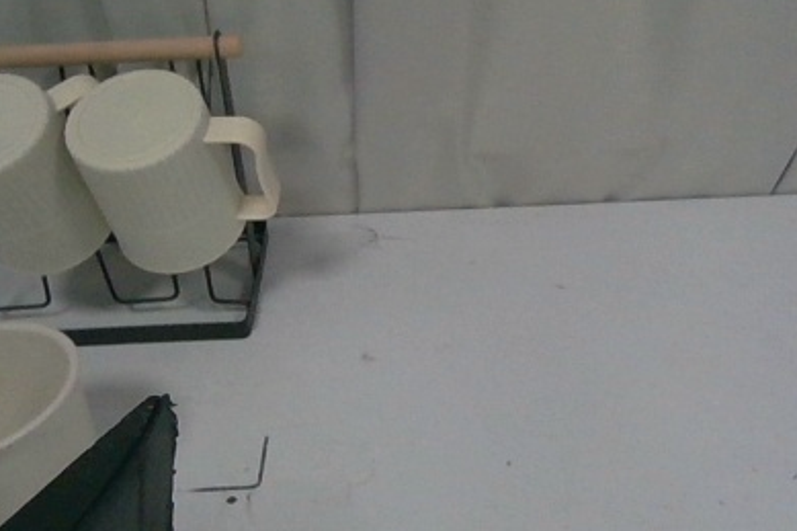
Tell me the sideways offset of the cup at pixel (146, 144) relative to the end effector. Measure in centimeters. Left 14.6 cm
How far away along the pointing direction is the cup at pixel (146, 144) from the gripper fingertips (centimeters)? Around 31.0 cm
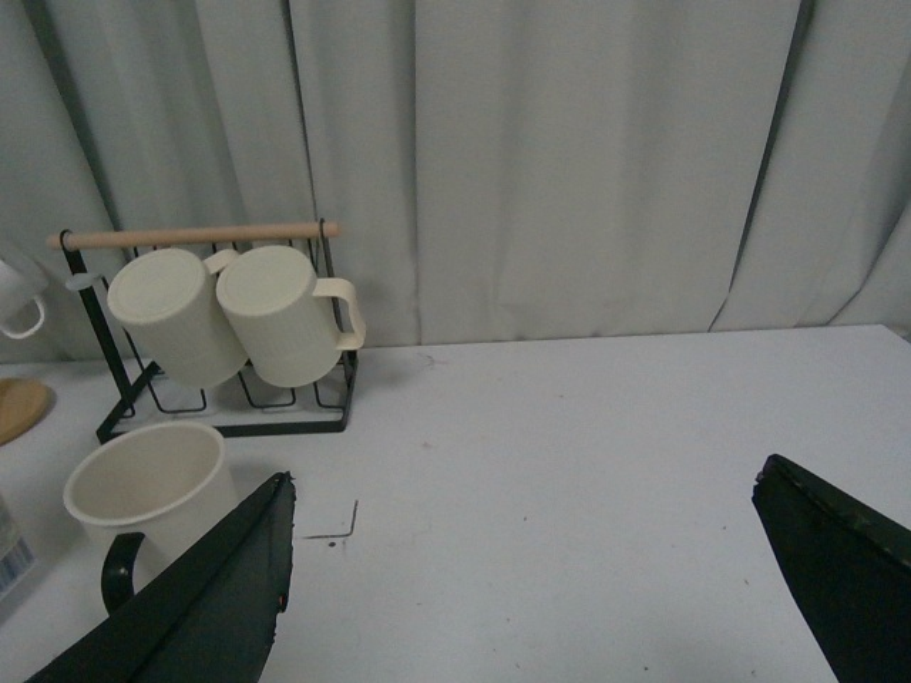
Tell me the sideways offset of the cup at pixel (271, 292) relative to the end effector. Measure in centimeters. Left 14.9 cm
How far away along the pointing direction is the cup at pixel (271, 292) from the gripper fingertips (centimeters)? Around 31.5 cm
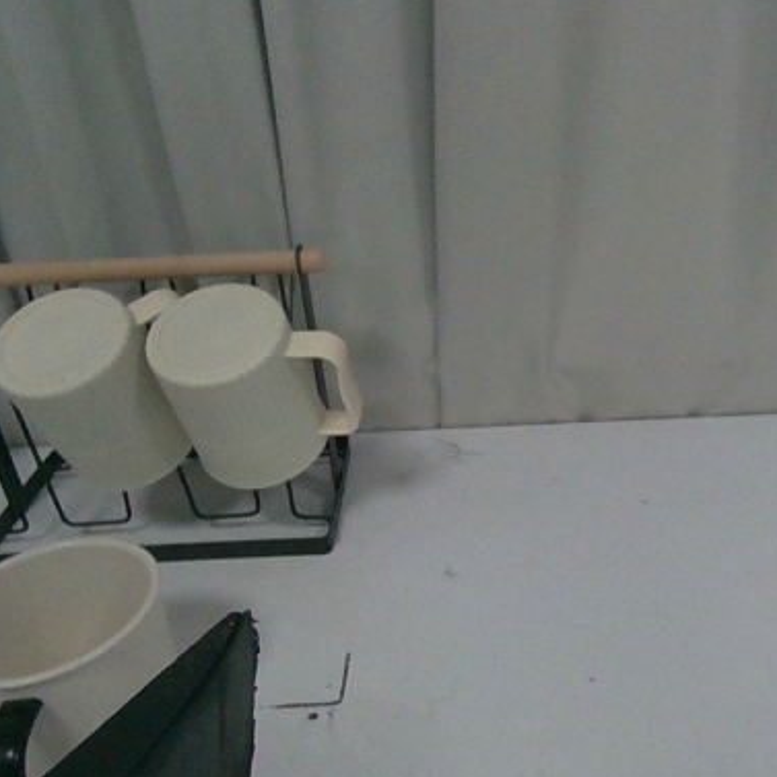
Tell me the sideways offset of the cup at pixel (227, 359) relative to the end effector. Measure in centimeters. Left 14.6 cm
How far away along the pointing direction is the cup at pixel (227, 359) from the gripper fingertips (centimeters)? Around 31.0 cm
